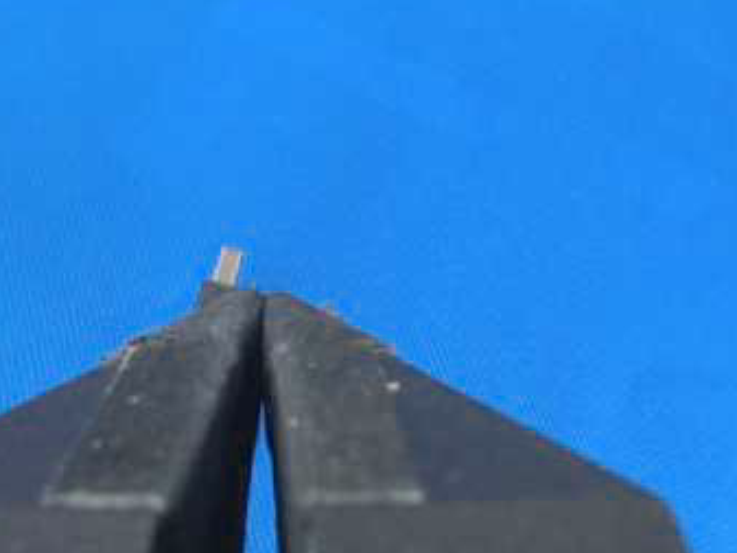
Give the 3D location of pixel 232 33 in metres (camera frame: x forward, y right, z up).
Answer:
(0.335, -0.032, 0.057)

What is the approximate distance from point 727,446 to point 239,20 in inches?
5.82

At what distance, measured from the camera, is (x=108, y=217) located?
0.290 metres

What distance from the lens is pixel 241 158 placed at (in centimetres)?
31.0

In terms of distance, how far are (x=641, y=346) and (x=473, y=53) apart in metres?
0.090

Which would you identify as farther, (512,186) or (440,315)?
(512,186)

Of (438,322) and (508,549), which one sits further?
(438,322)

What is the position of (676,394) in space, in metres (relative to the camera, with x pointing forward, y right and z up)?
(0.299, 0.064, -0.024)

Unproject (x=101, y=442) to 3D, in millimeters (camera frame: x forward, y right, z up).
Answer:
(95, -18, -11)

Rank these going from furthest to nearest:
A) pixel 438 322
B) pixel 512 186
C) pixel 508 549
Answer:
pixel 512 186, pixel 438 322, pixel 508 549

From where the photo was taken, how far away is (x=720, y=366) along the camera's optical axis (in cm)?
30.7

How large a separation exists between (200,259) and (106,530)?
215 mm

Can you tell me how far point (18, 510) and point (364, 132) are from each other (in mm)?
252

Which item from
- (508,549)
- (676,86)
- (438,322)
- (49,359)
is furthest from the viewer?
(676,86)

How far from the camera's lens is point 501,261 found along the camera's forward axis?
0.310m

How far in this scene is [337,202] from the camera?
30.9 centimetres

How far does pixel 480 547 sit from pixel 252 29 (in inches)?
10.70

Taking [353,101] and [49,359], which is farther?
[353,101]

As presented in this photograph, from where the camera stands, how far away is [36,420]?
99mm

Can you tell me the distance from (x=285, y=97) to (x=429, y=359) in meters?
0.076

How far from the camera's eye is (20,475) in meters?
0.086

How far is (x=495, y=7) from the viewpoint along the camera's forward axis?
14.42 inches

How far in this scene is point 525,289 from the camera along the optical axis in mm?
307
